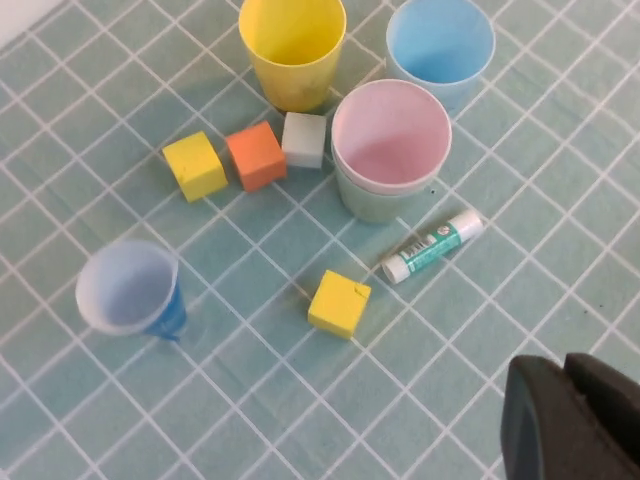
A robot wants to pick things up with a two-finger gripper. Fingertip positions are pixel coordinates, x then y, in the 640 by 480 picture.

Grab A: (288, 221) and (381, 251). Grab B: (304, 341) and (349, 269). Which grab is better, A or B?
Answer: B

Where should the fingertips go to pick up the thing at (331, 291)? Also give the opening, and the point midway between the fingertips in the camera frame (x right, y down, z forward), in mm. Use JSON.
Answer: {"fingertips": [[302, 294], [373, 323]], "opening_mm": 57, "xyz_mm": [12, 47, 454]}

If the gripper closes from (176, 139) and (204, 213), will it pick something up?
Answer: Yes

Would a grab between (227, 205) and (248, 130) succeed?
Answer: No

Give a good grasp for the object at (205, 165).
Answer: [[163, 174], [221, 150]]

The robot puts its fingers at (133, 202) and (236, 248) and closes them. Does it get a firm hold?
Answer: No

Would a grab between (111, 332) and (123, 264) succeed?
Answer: No

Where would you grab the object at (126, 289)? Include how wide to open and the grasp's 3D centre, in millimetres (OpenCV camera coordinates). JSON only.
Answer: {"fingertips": [[90, 346], [187, 248]], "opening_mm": 79, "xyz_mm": [-108, 29, 364]}

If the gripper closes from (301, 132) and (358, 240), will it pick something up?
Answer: No

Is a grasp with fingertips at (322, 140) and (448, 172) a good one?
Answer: Yes

